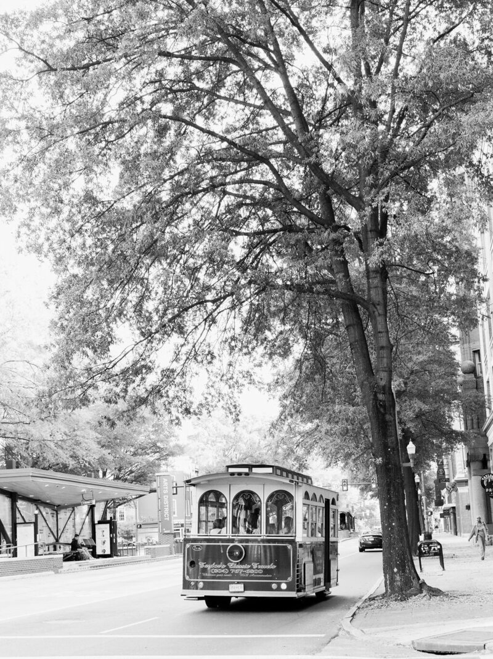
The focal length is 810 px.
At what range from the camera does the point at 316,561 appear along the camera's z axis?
18.0 meters

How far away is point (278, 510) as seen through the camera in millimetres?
16469

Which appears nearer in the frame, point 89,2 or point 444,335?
point 89,2

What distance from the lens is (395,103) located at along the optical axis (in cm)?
1462

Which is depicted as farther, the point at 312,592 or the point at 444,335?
the point at 444,335

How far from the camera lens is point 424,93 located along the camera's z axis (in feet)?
48.8

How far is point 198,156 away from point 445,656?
11.1 m

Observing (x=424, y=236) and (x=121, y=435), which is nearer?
(x=424, y=236)

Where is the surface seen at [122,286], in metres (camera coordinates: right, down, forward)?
(-2.76, -0.95, 17.89)

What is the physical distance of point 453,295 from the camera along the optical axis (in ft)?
65.8

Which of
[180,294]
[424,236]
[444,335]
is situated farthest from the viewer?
[444,335]

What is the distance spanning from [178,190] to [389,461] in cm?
713

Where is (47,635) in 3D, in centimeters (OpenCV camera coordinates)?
(-327, 502, 1320)

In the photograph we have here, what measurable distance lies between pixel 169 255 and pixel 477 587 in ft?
33.3

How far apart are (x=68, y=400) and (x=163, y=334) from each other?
271 centimetres

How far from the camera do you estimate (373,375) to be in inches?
683

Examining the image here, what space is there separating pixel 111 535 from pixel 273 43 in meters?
36.4

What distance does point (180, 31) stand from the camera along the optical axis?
48.2ft

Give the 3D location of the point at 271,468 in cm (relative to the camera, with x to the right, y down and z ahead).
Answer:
(50, 279, 1619)

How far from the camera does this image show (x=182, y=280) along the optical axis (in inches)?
744

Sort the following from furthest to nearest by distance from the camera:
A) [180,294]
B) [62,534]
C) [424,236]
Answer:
[62,534]
[180,294]
[424,236]

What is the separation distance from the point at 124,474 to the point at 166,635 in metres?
46.5

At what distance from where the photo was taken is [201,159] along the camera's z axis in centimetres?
1739
